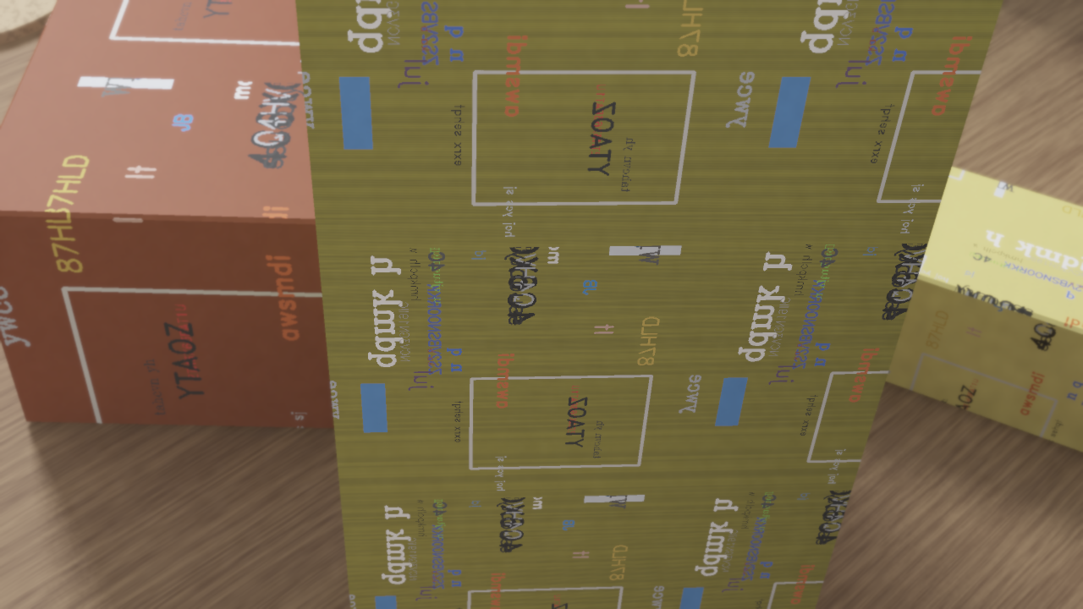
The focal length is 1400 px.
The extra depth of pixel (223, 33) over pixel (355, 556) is 3.6 in.
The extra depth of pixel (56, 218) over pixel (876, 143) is 3.9 in.
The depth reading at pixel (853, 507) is 12.5 in.
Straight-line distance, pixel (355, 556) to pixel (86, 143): 4.6 in.
